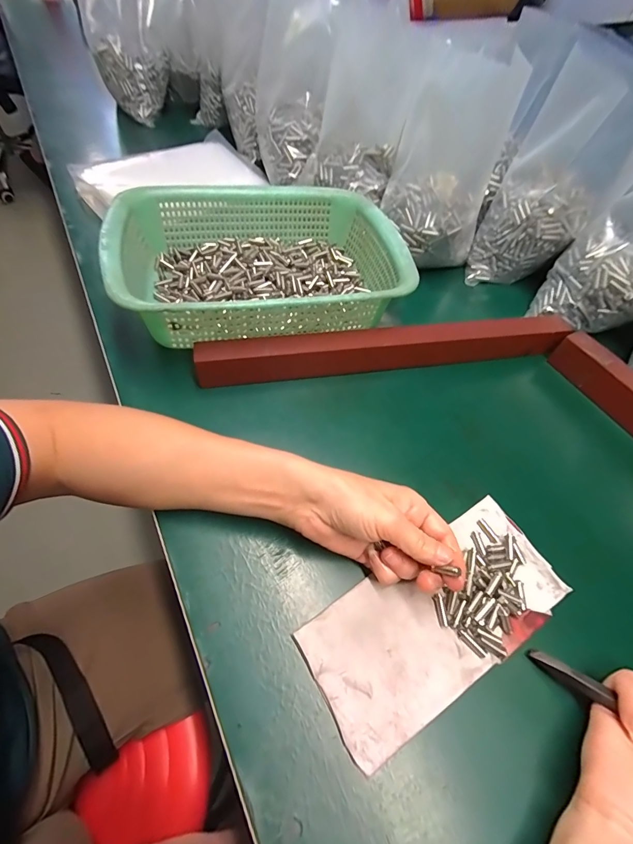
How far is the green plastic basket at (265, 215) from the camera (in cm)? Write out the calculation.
Edges: (101, 270), (419, 272)
Physical size: about 34.6 cm
Apparent size = sqrt((419 - 101)^2 + (272 - 270)^2) = 318 px
Focal length: about 370 px
Depth = focal length * physical size / apparent size = 370 * 34.6 / 318 = 40.3 cm
